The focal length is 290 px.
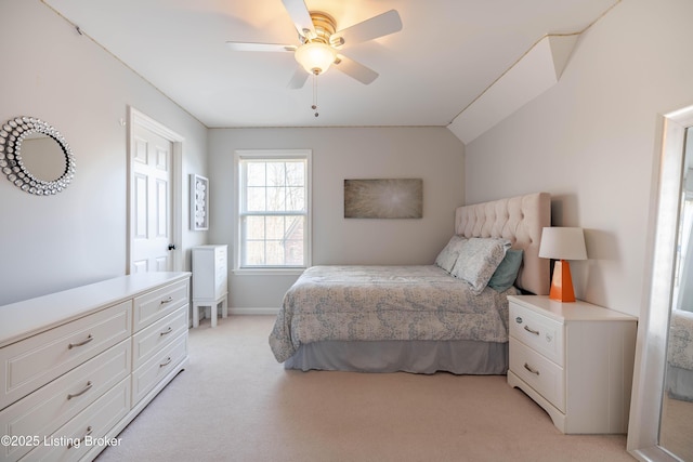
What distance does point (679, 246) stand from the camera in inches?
54.7

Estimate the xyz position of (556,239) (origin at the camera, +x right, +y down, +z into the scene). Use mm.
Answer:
(1397, 58, 1901)

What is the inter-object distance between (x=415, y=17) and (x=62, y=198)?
2522 mm

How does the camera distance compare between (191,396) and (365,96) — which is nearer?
(191,396)

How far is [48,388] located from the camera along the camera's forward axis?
1186 millimetres

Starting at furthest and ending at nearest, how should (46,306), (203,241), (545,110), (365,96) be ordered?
1. (203,241)
2. (365,96)
3. (545,110)
4. (46,306)

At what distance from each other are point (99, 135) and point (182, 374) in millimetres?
1930

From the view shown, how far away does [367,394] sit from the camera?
6.65 ft

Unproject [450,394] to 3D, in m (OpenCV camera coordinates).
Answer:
(0.75, 1.17, 2.04)

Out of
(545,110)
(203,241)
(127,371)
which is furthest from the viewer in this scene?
(203,241)

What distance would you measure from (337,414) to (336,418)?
0.03 meters

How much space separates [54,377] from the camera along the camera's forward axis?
1.22 meters

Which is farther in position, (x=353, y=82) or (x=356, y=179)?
(x=356, y=179)

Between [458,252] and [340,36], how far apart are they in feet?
7.44

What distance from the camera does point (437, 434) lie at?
1633 millimetres

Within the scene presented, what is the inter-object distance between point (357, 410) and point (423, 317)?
2.77 ft

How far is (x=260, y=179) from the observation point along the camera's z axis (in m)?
4.00

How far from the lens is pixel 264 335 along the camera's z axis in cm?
310

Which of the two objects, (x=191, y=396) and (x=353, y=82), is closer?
(x=191, y=396)

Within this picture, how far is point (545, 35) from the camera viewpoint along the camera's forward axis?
2.02m

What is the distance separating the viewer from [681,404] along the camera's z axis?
4.44ft

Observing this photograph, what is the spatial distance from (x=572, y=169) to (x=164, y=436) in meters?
3.16

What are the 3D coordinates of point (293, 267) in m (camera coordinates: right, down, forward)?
(-0.72, 0.50, 3.91)
